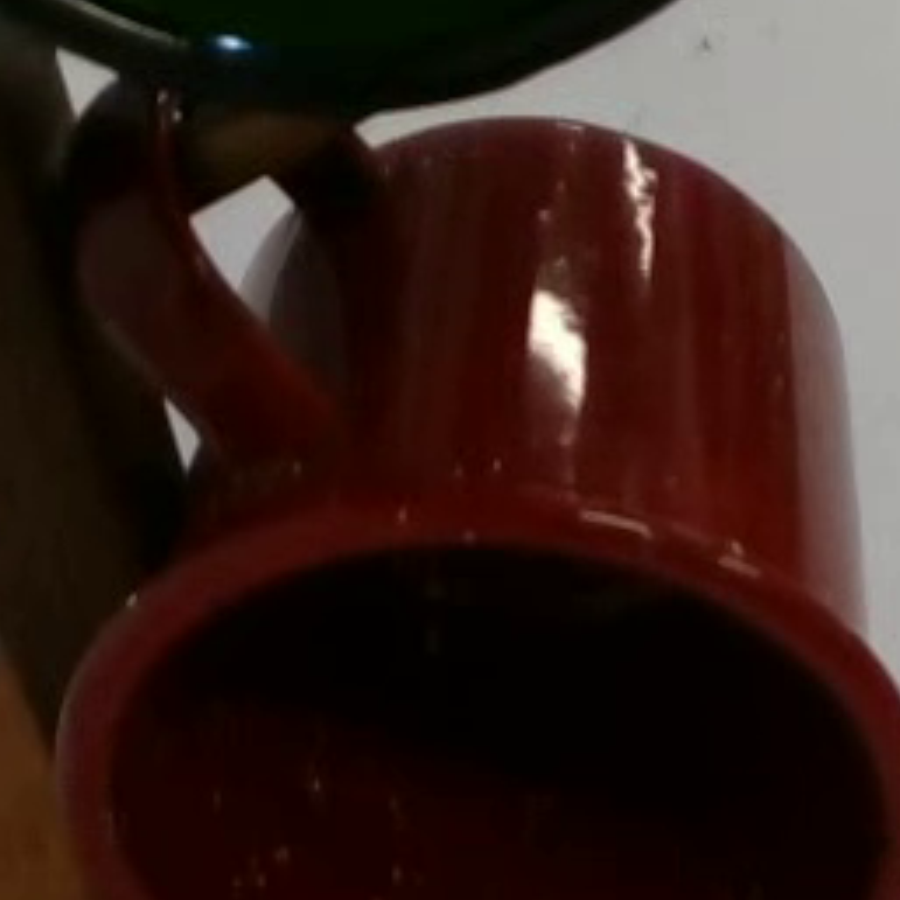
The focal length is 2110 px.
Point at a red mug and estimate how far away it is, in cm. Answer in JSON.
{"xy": [499, 688], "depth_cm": 31.7}
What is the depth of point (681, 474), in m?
0.229
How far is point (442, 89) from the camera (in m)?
0.174
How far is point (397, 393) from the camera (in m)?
0.233
